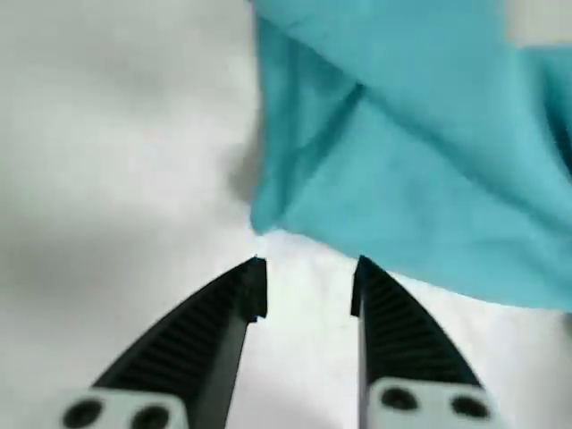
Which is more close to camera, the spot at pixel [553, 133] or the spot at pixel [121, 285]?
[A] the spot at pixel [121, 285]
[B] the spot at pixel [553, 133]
[B] the spot at pixel [553, 133]
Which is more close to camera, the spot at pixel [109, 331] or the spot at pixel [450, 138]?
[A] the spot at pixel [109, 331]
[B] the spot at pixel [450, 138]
[B] the spot at pixel [450, 138]
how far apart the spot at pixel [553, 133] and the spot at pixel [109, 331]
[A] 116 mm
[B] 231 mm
[B] 231 mm
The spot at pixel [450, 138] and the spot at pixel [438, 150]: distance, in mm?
8 mm
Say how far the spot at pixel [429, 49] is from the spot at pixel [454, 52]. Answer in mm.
10 mm
